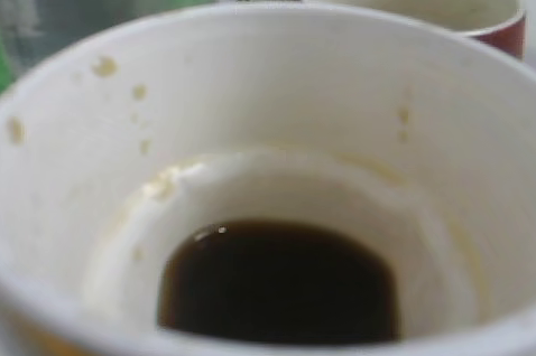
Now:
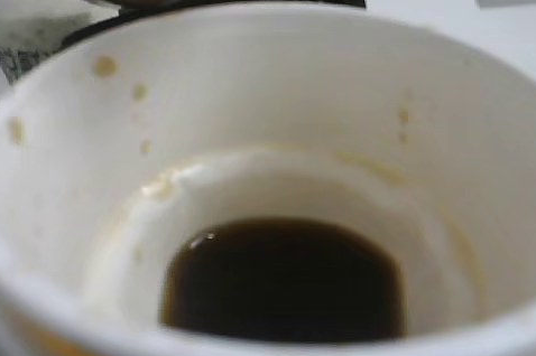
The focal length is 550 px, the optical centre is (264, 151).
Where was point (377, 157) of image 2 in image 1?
moved
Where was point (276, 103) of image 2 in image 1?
moved
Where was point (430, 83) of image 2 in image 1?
moved
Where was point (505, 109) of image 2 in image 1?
moved
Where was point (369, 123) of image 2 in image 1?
moved
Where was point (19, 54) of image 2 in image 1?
out of view
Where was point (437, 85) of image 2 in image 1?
moved
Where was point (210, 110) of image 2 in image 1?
moved
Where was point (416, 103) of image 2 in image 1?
moved
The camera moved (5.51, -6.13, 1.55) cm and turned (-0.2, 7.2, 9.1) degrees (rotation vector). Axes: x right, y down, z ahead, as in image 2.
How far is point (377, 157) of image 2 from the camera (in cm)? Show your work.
Same point in image 1: it moved, so can't triangulate
Estimated depth: about 9.7 cm
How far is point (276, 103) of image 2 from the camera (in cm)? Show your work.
Same point in image 1: it moved, so can't triangulate
Estimated depth: about 9.8 cm
